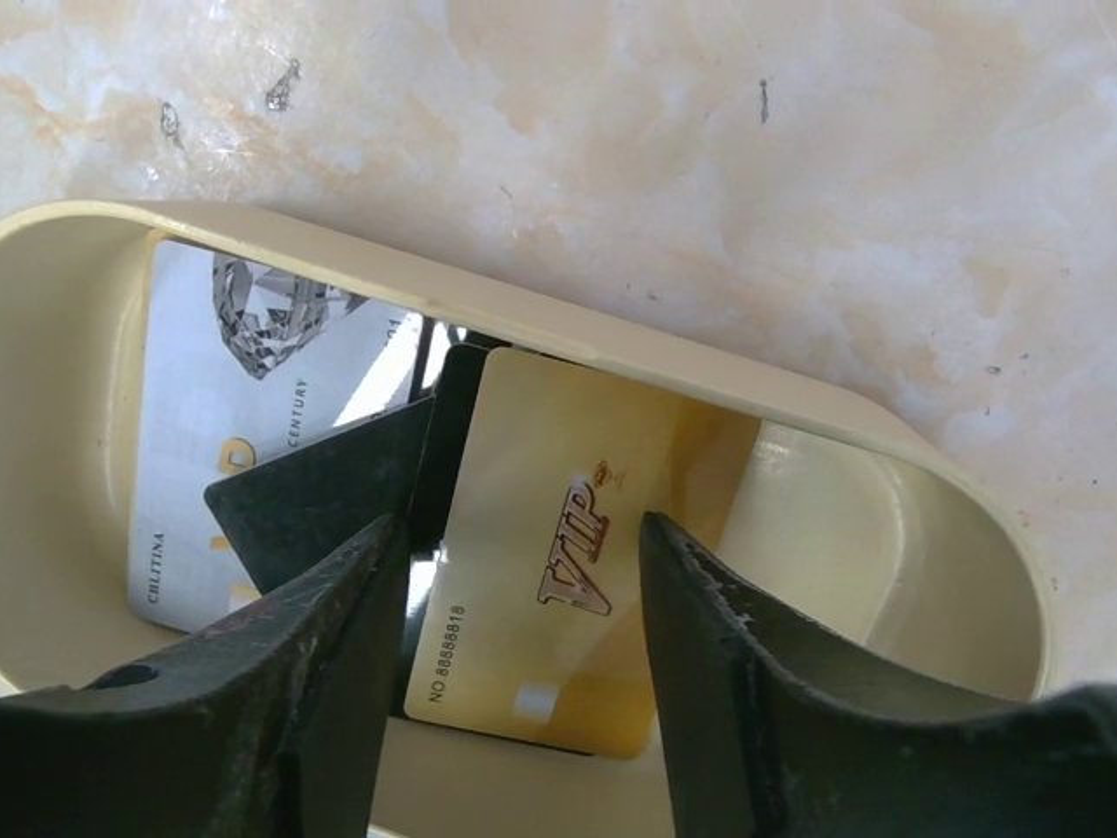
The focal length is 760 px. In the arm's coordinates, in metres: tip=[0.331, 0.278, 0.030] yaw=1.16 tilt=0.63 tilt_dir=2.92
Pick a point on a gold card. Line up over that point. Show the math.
Gold card: at (596, 449)
Spot straight below the gripper: (523, 528)
Gap right in the image ≈ 0.013 m
Gap up in the image ≈ 0.017 m
Image right, in the arm's axes = (cos(yaw), sin(yaw)) = (cos(1.16), sin(1.16)) = (0.399, 0.917)
Image up, in the arm's axes = (-sin(yaw), cos(yaw)) = (-0.917, 0.399)
Move = gap right × image right + gap up × image up = 0.013 × (0.399, 0.917) + 0.017 × (-0.917, 0.399) = (-0.010, 0.019) m
Goal = tip + move = (0.331, 0.278) + (-0.010, 0.019) = (0.321, 0.297) m
Distance to move = √((-0.010)² + 0.019²) = 0.021 m
Already lined up (within 0.02 m)? 0.021 ≥ 0.02, so no
